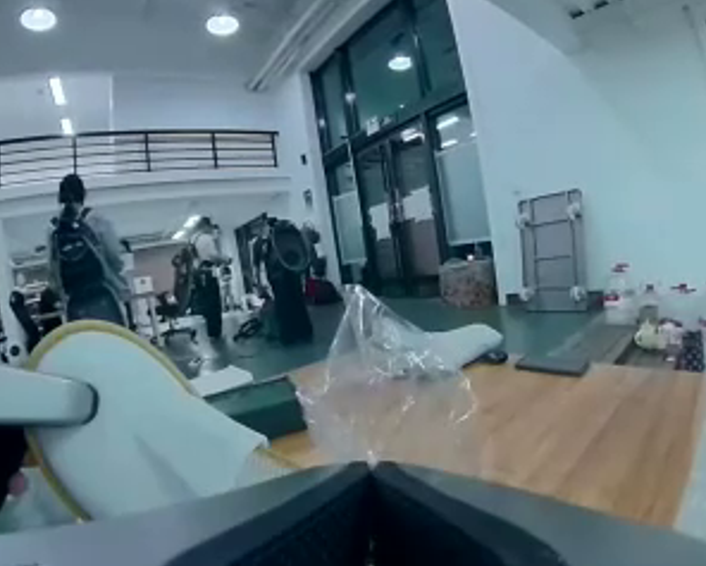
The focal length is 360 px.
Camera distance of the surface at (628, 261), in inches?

97.3

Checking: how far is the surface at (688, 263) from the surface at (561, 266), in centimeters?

105.9

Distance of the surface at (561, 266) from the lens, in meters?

2.909

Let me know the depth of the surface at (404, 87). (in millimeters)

4544

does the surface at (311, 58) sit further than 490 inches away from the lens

no

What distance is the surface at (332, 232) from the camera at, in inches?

243.6

